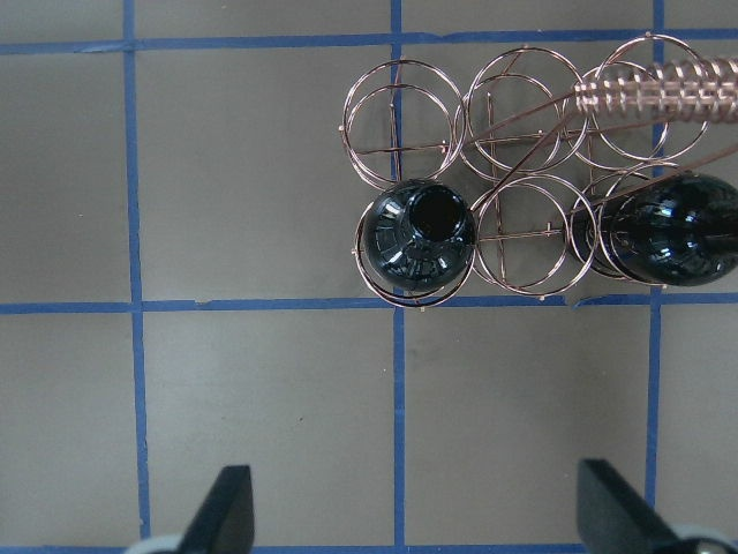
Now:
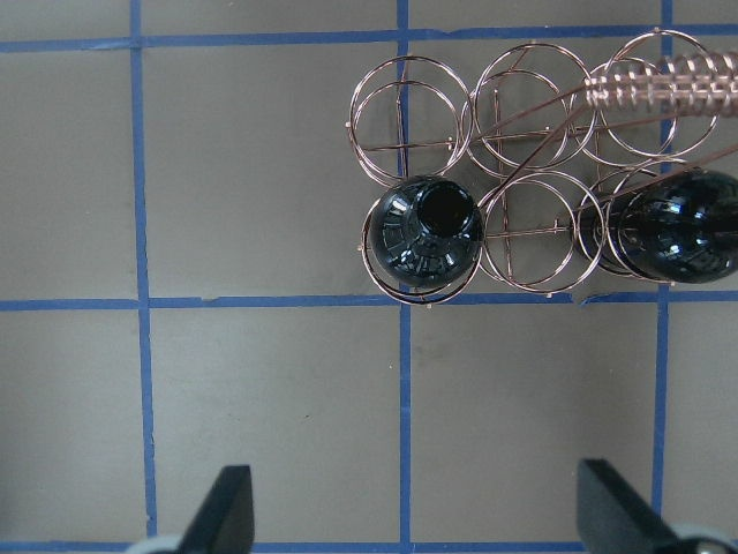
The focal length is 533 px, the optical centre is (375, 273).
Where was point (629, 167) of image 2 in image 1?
[620, 171]
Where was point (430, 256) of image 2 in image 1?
[423, 260]
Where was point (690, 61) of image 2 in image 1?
[678, 68]
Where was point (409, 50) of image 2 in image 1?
[403, 53]
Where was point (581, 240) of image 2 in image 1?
[574, 243]
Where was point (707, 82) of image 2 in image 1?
[695, 88]
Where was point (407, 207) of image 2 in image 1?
[400, 210]
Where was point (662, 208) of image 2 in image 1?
[653, 211]
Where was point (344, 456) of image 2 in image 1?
[338, 459]
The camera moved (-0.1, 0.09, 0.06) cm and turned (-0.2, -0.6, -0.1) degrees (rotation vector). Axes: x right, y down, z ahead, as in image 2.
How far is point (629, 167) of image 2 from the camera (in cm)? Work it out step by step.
In image 1: (620, 171)
Lens distortion: small
Corrected for the turn = (620, 171) rotated by (0.2, 0.6, 0.1) degrees = (627, 169)
Parallax in x = 627 − 629 = -2 px, too small to triangulate
Depth ≈ 47.0 cm
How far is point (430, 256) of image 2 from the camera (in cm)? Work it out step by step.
In image 1: (423, 260)
Lens distortion: small
Corrected for the turn = (423, 260) rotated by (0.2, 0.6, 0.1) degrees = (429, 258)
Parallax in y = 258 − 256 = 2 px, too small to triangulate
Depth ≈ 31.8 cm
